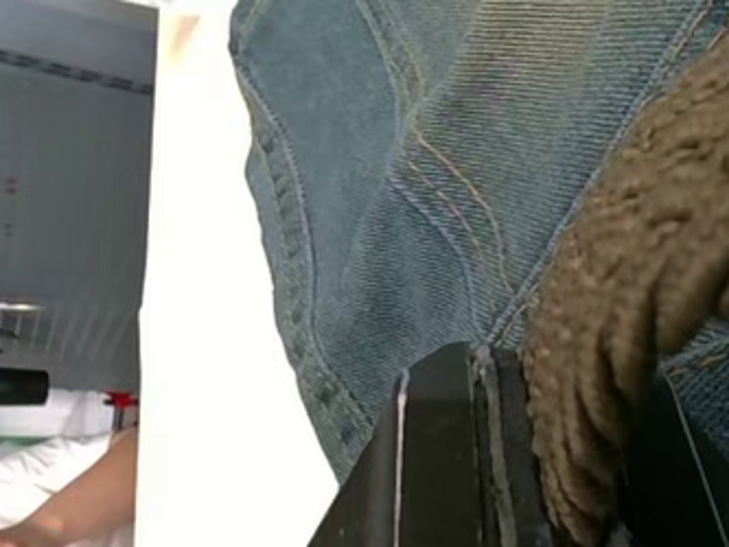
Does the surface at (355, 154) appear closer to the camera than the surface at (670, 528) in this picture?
no
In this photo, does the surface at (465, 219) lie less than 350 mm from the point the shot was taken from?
yes
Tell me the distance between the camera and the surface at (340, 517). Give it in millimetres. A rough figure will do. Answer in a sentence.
The depth is 66 mm.
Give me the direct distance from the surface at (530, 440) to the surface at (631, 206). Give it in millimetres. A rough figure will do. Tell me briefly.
Looks like 21 mm.
